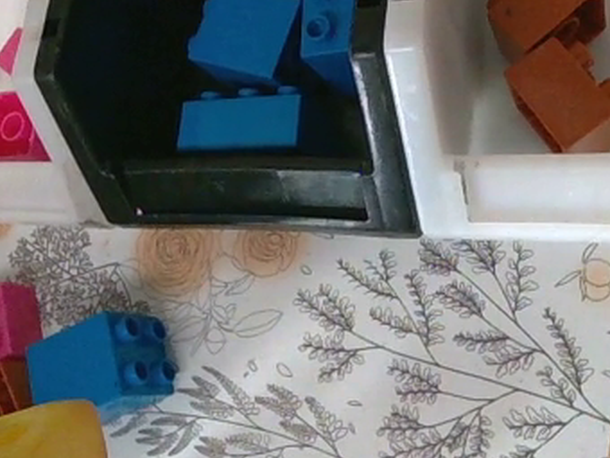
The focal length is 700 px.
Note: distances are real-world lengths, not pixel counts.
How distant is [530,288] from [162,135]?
0.479 feet

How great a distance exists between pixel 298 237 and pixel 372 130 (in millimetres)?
80

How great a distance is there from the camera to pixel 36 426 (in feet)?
0.280

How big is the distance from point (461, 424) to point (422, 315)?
0.037 m

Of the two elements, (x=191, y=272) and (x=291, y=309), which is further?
(x=191, y=272)

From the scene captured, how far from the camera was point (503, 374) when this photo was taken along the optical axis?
22.8cm

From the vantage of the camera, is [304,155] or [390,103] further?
[304,155]

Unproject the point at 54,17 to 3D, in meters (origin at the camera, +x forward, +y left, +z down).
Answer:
(0.232, 0.083, -0.070)

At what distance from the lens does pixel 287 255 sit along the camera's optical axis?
269 mm

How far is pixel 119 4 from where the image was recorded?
0.249 m

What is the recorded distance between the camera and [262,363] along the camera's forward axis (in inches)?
10.42

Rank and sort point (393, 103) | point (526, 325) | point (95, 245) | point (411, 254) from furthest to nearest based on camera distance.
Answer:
point (95, 245), point (411, 254), point (526, 325), point (393, 103)

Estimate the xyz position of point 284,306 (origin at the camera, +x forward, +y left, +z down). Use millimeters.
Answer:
(266, 7, 28)

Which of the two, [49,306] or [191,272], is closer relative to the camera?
[191,272]

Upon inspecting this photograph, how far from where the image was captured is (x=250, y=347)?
0.880 ft

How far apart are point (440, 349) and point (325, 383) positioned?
0.043 metres

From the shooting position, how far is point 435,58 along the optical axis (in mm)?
183

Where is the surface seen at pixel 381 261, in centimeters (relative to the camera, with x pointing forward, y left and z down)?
(25.2, -2.8, 1.1)

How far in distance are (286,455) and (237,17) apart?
0.520 feet

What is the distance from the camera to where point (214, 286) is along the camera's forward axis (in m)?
0.280

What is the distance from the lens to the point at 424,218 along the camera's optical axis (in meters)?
0.210

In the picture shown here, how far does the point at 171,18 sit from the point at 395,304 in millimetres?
141

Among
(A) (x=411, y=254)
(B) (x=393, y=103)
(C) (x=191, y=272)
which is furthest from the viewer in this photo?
(C) (x=191, y=272)
